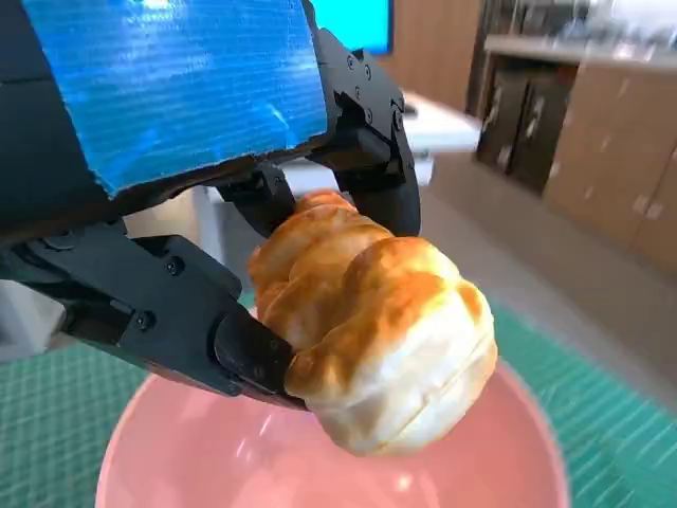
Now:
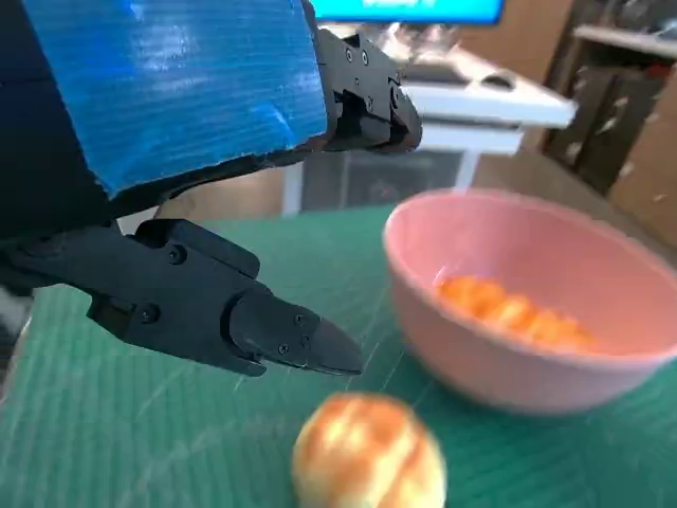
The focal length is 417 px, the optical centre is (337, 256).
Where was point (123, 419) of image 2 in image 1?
out of view
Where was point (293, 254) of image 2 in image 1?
[124, 379]
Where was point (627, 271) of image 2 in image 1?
[489, 396]
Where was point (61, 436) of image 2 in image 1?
out of view
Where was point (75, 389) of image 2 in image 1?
out of view
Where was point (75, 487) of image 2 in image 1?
out of view
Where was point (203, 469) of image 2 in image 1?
out of view
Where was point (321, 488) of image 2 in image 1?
out of view
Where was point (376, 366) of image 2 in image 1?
out of view
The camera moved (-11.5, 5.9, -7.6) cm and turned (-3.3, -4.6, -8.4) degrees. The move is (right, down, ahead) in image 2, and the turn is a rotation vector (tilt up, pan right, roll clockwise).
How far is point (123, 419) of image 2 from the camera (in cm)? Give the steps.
Same point in image 1: out of view, so can't triangulate
Depth ≈ 25.7 cm
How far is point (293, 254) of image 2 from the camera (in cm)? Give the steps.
Same point in image 1: (124, 379)
Lens distortion: small
Without the rotation = (124, 379) rotated by (3.3, 4.6, 8.4) degrees = (154, 321)
Parallax in x = 154 - 293 = -139 px
Pixels from centre = 154 - 337 = -183 px
Depth = (focal length * move right - pixels from centre * move ahead) / parallax = (417 * (-11.5) - (-183) * (-7.6)) / (-139) = (-4795.5 - 1390.8) / (-139) = -6186.3 / (-139) = 44.5 cm
